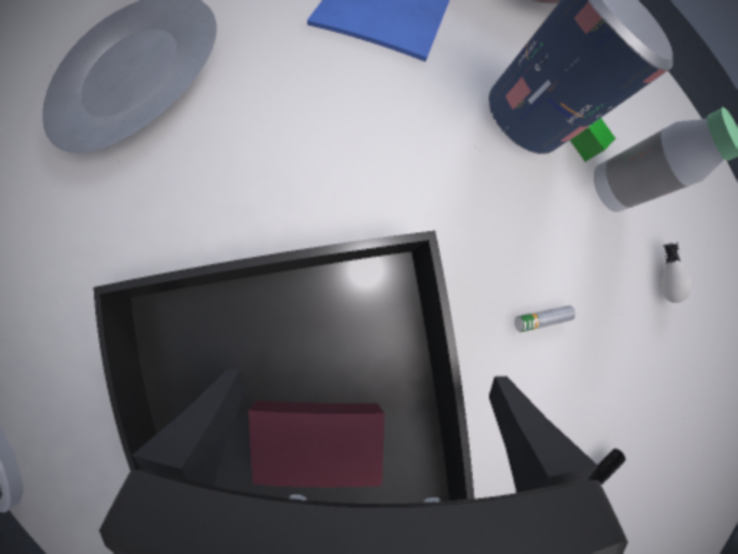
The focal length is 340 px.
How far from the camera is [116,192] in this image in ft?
0.55

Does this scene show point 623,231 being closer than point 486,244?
No

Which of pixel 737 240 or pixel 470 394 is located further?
pixel 737 240

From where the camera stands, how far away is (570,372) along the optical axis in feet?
0.65

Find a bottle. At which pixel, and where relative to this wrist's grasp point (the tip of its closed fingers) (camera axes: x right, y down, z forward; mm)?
[666,160], offset (189, -120, 11)

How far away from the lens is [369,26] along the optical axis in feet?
0.66

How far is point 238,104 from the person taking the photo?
0.609 feet

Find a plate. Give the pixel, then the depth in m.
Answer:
(127,72), 0.172 m

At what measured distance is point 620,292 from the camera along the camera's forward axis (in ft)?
0.70

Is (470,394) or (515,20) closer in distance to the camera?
(470,394)

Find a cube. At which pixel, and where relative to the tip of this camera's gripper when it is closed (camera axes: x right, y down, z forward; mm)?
(593, 140), offset (167, -147, 63)

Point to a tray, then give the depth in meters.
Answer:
(300, 355), 0.173 meters

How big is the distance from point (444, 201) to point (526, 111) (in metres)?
0.08

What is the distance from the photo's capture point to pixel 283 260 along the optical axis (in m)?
0.14

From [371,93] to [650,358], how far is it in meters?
0.30

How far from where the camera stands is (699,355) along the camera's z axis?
226mm

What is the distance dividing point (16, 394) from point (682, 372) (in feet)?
1.86

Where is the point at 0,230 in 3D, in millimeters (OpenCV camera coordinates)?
(-286, -36, 149)

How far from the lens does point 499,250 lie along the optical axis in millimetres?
199

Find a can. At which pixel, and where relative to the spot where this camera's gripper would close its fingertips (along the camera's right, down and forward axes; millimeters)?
(577, 71), offset (106, -150, -10)

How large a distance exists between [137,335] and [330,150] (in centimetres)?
15.6

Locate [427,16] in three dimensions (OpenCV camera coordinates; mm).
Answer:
(46, -204, 209)

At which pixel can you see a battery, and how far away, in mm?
(544,318), 188 mm
